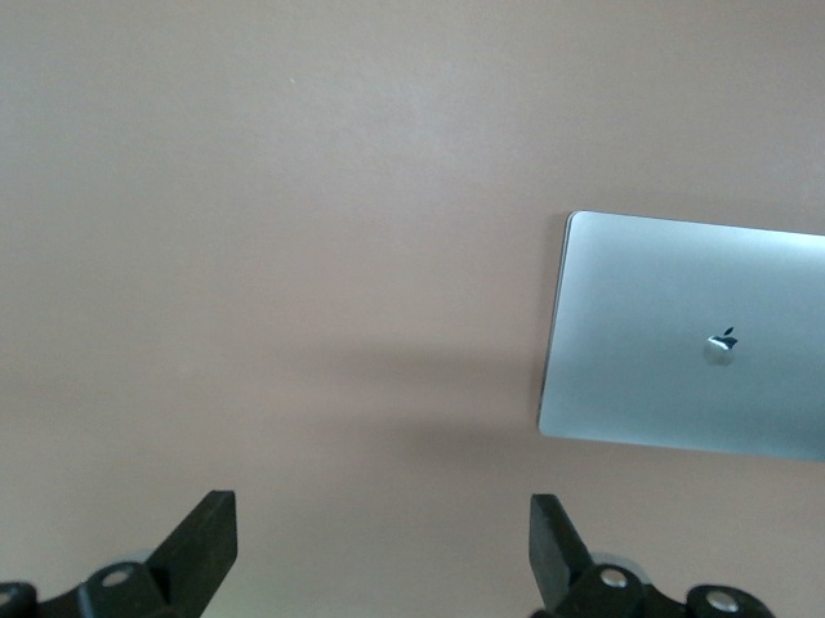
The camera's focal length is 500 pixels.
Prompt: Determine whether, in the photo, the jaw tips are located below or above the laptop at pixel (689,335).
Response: below

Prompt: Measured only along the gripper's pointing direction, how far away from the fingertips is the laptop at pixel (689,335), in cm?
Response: 28.8

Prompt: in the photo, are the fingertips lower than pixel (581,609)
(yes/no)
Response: no

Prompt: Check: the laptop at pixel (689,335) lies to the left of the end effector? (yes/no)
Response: no

